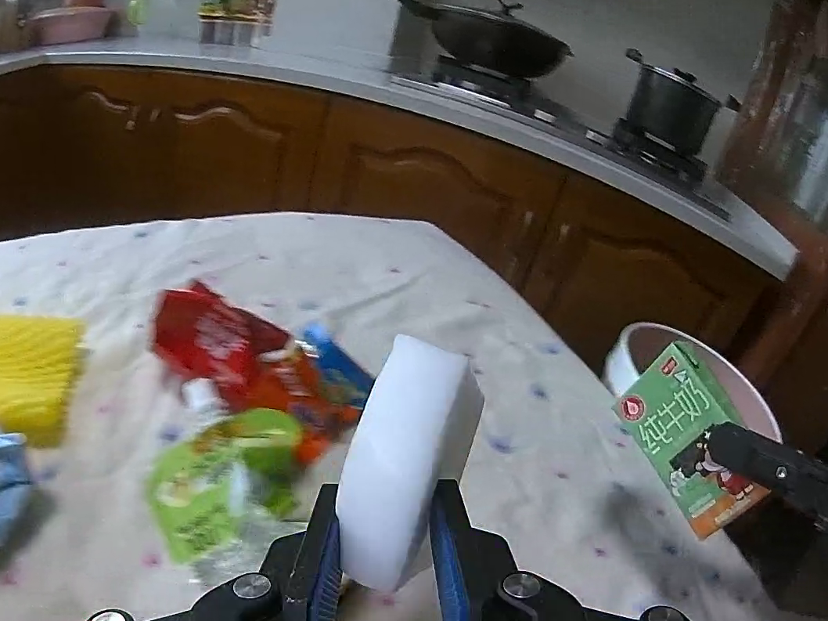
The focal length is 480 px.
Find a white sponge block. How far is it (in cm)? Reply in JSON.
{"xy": [413, 437], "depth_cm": 10.0}
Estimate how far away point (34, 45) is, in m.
1.032
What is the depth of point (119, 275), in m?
0.344
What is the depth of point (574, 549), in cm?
24.7
